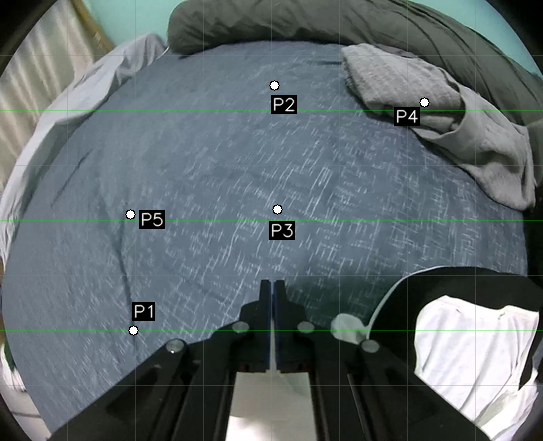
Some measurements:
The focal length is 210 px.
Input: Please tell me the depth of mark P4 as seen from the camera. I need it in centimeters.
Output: Roughly 14.3 cm.
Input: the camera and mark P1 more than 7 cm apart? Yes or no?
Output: Yes.
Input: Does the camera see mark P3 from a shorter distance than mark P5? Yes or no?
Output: Yes.
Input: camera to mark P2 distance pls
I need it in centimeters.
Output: Roughly 26.0 cm.
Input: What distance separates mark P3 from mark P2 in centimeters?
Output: Roughly 22.2 cm.
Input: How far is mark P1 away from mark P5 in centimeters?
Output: Roughly 12.9 cm.
